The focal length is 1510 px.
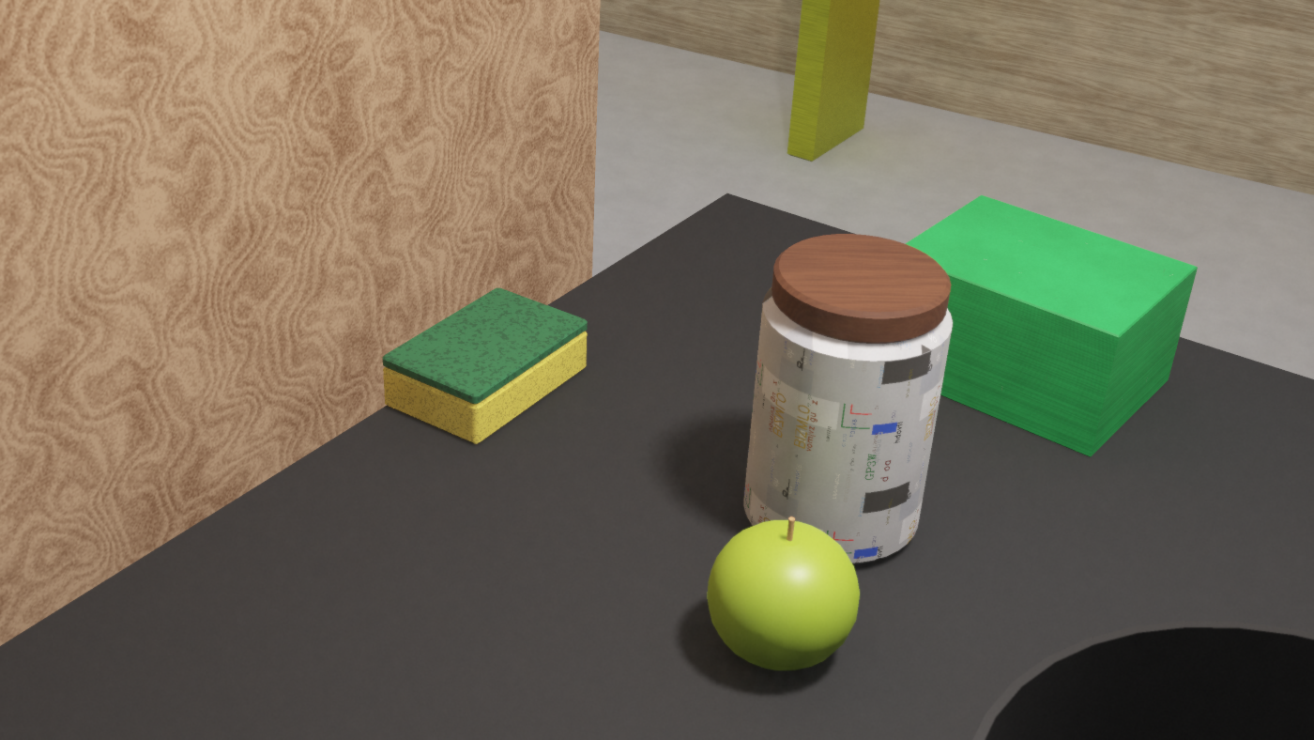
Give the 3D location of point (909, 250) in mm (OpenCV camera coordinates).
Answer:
(111, -53, 666)

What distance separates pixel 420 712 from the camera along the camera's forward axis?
594 millimetres

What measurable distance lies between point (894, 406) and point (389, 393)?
271 mm

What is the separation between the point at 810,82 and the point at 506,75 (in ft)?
5.796

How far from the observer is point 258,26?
30.70 inches

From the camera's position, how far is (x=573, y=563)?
0.677m

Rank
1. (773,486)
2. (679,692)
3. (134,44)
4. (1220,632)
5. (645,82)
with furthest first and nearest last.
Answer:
(645,82) > (134,44) > (773,486) > (679,692) > (1220,632)

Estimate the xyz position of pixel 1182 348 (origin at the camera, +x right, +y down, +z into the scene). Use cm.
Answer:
(30.2, -1.2, 87.0)

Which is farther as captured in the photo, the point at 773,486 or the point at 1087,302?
the point at 1087,302

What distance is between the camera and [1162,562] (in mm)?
698

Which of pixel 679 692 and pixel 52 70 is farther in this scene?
pixel 52 70

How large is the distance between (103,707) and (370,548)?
0.135 metres

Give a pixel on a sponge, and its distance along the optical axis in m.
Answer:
(484, 363), 0.762 m

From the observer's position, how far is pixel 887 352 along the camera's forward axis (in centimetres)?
62.4

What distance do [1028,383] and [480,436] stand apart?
0.918 feet

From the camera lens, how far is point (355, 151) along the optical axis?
34.37 inches

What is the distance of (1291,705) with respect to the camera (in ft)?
1.620

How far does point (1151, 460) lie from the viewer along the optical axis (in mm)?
770
